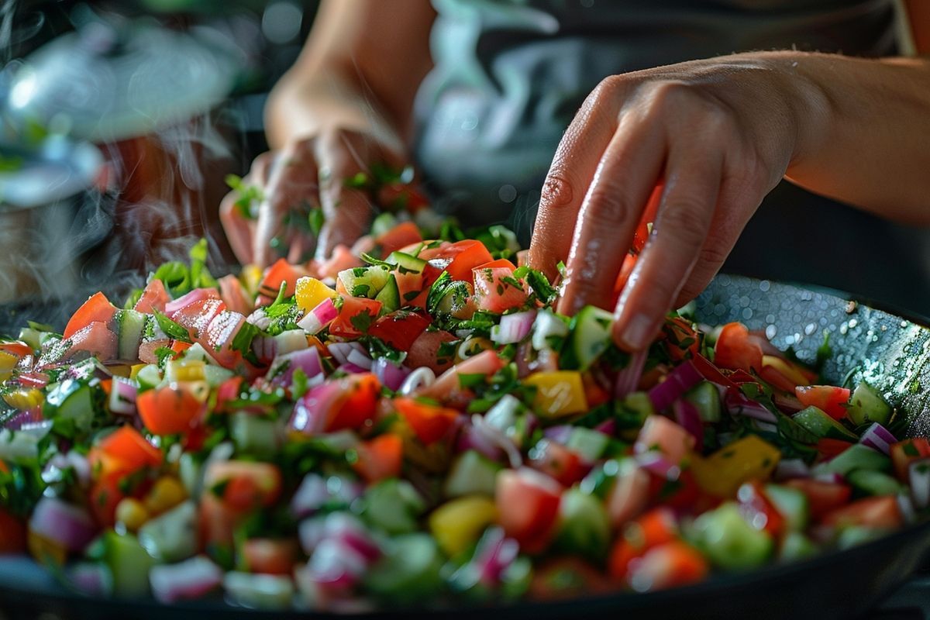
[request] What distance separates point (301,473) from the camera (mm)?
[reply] 413 millimeters.
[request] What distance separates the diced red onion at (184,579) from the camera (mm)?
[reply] 377 millimeters.
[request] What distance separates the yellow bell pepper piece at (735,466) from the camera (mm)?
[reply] 433 millimeters.
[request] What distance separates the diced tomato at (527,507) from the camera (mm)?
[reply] 390 millimeters.
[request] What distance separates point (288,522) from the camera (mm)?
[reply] 400 millimeters.
